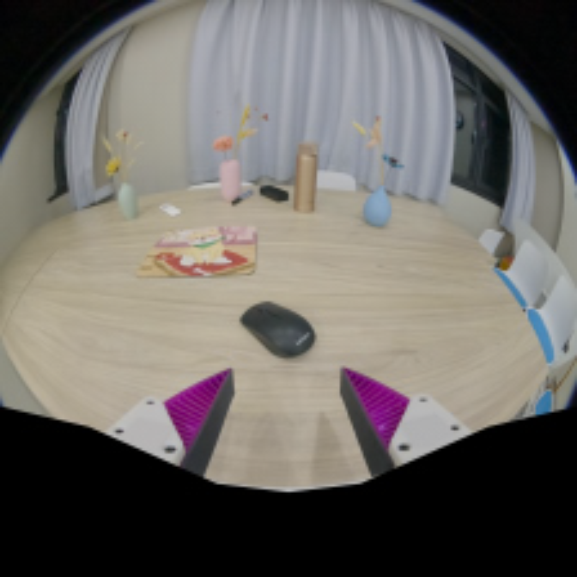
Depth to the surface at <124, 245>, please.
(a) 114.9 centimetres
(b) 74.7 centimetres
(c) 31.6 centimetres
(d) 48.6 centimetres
d
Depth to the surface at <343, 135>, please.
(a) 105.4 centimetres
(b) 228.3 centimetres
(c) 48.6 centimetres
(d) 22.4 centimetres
a
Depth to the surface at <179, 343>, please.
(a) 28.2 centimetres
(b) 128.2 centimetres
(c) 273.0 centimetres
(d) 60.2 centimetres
a
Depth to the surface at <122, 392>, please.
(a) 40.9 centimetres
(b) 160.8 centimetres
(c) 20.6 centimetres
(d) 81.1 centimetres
c
